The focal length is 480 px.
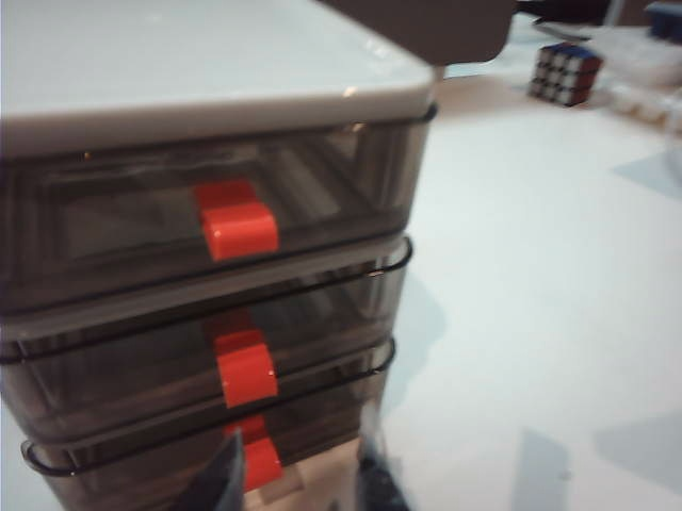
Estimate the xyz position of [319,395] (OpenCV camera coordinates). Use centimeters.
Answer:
(-1.2, 5.5, 19.3)

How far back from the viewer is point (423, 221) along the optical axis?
1.232ft

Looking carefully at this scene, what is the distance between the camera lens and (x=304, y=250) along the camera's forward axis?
148 millimetres

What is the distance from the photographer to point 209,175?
0.393ft

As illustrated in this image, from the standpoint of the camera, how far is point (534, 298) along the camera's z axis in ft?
1.03

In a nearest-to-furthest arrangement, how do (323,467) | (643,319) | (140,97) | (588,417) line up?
(140,97) → (323,467) → (588,417) → (643,319)

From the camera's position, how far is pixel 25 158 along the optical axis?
9.8 cm

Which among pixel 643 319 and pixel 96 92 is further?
pixel 643 319

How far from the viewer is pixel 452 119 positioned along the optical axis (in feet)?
1.82

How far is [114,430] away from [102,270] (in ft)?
0.20

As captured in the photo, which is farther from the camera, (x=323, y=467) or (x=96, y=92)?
(x=323, y=467)

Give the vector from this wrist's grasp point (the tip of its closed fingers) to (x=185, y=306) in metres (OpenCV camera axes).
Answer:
(-0.038, -0.024, 0.046)

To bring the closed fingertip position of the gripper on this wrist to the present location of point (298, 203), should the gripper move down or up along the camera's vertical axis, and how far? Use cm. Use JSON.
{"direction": "up", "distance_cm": 5.3}

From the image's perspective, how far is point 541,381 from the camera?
0.26 metres

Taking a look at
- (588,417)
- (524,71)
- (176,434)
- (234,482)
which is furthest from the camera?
(524,71)

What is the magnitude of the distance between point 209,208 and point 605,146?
0.53 meters

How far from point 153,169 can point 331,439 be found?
151mm

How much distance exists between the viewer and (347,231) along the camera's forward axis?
153mm

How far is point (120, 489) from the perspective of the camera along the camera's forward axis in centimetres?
17.0

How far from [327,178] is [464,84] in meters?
0.59

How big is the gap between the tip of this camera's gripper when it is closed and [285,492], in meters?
0.12

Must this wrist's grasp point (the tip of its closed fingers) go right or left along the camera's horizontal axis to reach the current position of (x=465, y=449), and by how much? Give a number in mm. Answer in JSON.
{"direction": "right", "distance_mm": 62}

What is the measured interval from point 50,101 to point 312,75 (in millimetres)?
64

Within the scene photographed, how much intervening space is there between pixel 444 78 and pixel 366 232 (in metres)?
0.58

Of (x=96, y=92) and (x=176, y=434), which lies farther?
(x=176, y=434)

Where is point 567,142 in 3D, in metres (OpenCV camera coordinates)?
(0.236, -0.125, 0.529)

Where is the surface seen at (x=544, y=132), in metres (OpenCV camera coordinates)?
(0.218, -0.140, 0.546)
